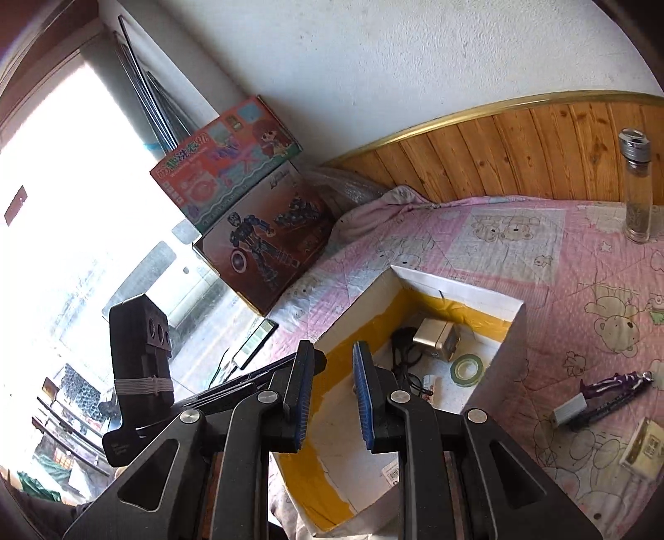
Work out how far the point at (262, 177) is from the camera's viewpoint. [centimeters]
about 79.2 centimetres
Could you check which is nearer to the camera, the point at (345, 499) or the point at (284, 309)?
the point at (345, 499)
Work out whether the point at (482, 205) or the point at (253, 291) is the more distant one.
the point at (253, 291)
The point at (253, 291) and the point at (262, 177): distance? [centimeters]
about 38.5 centimetres
